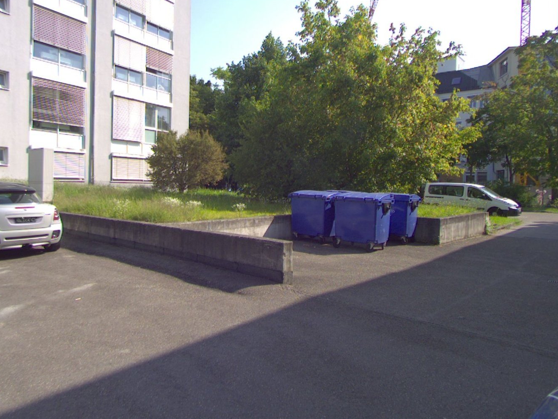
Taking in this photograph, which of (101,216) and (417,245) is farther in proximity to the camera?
(417,245)

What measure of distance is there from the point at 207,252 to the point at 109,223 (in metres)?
3.08

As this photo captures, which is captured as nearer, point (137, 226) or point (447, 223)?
point (137, 226)

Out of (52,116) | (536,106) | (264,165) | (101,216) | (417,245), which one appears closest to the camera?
(101,216)

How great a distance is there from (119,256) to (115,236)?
128cm

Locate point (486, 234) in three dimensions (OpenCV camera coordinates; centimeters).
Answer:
(693, 80, 1517)

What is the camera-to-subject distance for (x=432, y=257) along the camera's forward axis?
9736mm

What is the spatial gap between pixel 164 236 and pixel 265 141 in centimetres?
961

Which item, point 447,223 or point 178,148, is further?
point 178,148

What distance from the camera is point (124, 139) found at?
2145 cm

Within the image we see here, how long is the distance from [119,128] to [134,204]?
498 inches

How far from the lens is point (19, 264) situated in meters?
6.83

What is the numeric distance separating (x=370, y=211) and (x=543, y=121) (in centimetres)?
3168

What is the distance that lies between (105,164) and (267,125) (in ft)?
30.7

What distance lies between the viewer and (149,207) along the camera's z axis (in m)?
8.92

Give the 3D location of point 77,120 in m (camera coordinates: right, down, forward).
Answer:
(-10.04, -4.28, 19.62)

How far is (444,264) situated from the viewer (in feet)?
29.0

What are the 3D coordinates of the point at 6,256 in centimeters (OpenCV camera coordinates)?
(-514, 87, 738)

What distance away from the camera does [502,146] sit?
130 ft

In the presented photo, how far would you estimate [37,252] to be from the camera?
26.0 feet

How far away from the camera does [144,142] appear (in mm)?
22724

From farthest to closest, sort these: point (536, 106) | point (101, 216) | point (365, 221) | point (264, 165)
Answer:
point (536, 106)
point (264, 165)
point (365, 221)
point (101, 216)

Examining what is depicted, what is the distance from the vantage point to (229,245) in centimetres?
668
